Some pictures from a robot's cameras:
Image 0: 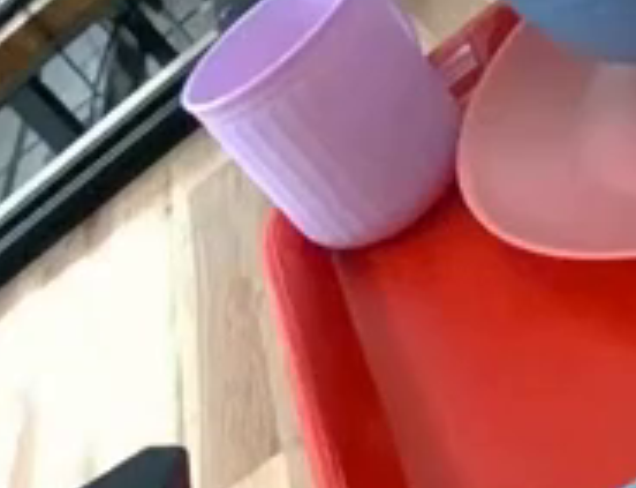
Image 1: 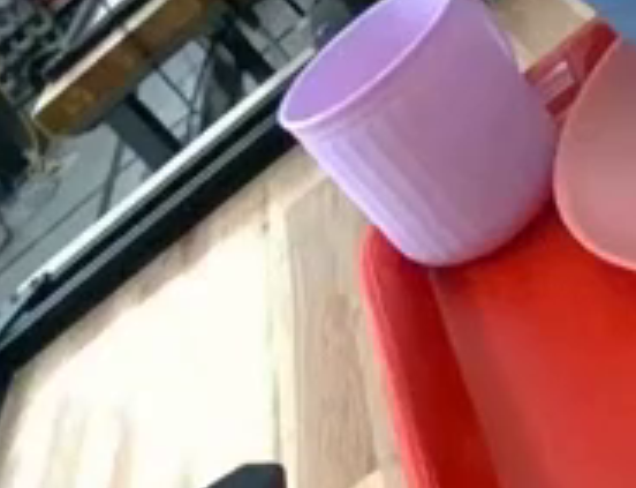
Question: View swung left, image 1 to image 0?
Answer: No.

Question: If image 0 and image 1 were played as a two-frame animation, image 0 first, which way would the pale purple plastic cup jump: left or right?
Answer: Right.

